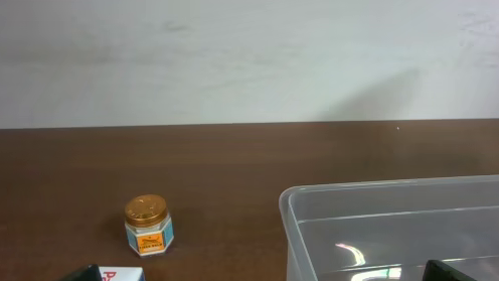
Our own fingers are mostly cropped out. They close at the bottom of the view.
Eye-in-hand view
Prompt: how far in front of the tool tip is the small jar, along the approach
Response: 17.7 centimeters forward.

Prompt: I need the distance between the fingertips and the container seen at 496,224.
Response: roughly 33.4 centimeters

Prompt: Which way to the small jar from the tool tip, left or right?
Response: That's left.

